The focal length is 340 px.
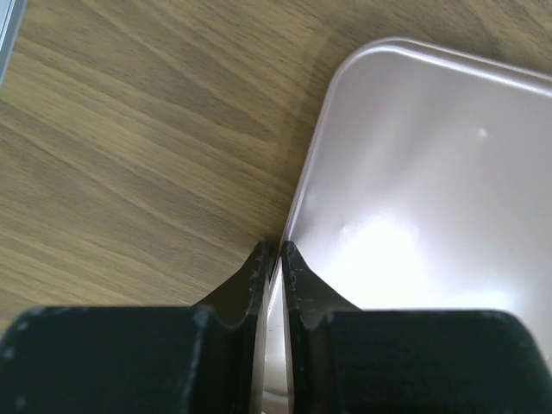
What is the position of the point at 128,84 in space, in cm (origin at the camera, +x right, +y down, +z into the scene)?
(-5.6, -4.7, 12.5)

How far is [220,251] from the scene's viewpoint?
0.496ft

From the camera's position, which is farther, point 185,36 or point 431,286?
point 431,286

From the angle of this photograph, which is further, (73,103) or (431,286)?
(431,286)

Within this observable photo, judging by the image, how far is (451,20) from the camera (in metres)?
0.120

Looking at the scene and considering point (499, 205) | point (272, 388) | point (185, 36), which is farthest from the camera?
point (272, 388)

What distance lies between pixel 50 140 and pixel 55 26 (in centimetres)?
4.1

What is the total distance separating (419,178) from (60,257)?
16.1 centimetres

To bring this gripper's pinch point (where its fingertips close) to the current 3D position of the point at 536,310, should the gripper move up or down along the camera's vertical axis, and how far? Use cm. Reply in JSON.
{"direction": "down", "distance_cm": 3.2}

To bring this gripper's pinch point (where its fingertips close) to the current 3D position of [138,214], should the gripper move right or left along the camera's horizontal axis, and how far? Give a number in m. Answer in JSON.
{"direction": "left", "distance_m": 0.058}

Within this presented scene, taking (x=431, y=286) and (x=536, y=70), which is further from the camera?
(x=431, y=286)

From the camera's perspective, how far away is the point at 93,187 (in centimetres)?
13.9

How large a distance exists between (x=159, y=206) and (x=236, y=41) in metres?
0.072

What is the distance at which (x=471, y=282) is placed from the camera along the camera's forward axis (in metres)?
0.159

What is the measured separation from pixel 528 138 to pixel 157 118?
0.148m

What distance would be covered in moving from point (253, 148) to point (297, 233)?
0.042 metres

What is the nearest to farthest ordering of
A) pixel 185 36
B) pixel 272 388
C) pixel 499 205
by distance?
pixel 185 36, pixel 499 205, pixel 272 388

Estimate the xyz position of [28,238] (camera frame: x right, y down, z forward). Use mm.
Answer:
(-111, 13, 147)

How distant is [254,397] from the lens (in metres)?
0.073

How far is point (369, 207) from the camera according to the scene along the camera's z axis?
0.475 ft

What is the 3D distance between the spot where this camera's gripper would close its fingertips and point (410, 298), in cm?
7.1

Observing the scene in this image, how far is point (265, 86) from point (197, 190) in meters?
0.050

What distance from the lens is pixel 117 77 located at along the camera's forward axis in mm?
124

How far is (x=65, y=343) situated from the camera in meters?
0.032

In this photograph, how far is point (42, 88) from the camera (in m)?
0.125

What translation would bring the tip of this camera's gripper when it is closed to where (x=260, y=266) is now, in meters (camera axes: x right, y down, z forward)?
(-0.005, 0.001, -0.035)

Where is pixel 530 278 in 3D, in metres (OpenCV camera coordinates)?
(0.120, 0.033, 0.158)
